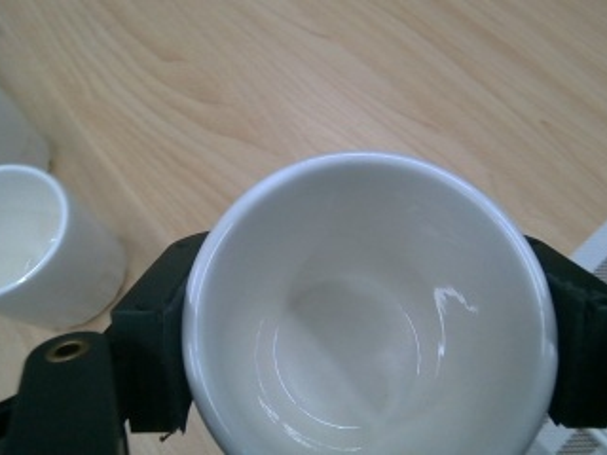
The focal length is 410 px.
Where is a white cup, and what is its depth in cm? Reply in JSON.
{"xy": [19, 258], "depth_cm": 20.1}
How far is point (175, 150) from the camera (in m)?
0.268
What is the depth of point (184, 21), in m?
0.317
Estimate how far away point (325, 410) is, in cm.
9.1
